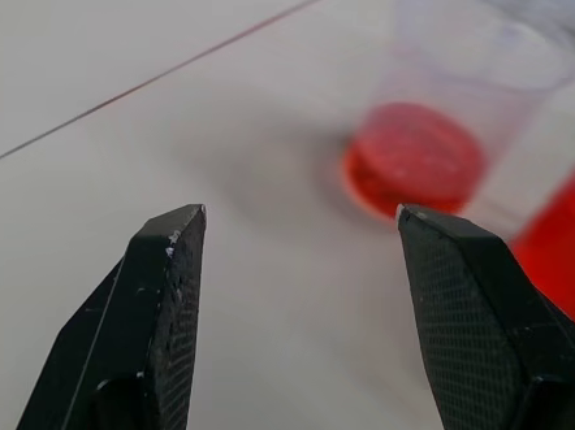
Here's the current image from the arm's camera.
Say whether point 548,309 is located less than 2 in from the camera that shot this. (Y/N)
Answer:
N
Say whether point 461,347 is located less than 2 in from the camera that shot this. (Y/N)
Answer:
N
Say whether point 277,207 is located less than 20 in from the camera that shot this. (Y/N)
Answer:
Y
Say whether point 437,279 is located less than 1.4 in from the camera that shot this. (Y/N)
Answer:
N
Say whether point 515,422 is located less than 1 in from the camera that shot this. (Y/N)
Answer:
N
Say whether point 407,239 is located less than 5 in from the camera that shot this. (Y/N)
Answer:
Y
